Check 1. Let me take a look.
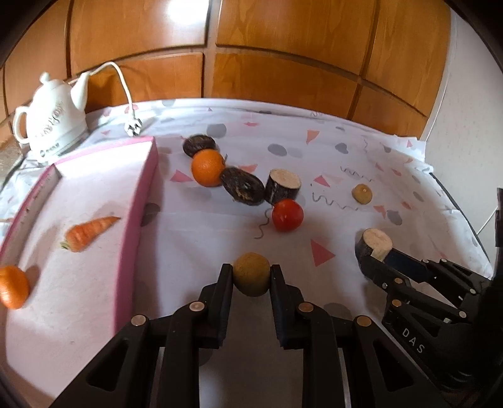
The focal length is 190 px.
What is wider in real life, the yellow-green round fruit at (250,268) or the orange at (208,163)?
orange

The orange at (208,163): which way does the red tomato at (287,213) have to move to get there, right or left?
left

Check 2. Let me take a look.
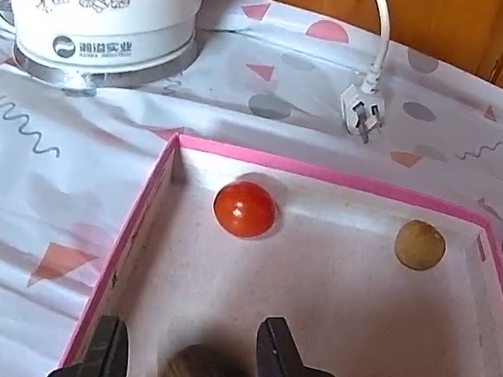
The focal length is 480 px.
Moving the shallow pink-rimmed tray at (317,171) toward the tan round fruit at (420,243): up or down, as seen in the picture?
down

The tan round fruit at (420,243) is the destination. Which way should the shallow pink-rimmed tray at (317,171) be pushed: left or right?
right

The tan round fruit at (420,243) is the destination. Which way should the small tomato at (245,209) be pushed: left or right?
right

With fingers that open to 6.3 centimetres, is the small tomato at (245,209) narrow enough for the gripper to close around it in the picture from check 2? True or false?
True.

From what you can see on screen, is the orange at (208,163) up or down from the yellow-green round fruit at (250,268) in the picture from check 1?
up

